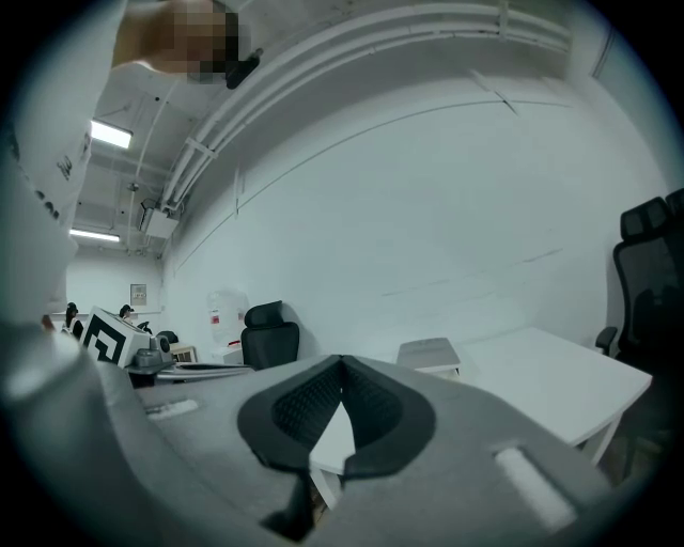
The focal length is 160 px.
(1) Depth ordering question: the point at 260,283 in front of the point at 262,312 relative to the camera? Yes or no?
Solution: no
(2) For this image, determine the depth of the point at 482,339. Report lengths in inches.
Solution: roughly 22.6 inches
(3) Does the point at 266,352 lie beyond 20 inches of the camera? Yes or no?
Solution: yes
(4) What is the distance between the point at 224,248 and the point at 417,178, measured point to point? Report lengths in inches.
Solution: roughly 69.3 inches
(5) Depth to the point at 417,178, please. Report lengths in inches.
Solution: roughly 29.9 inches
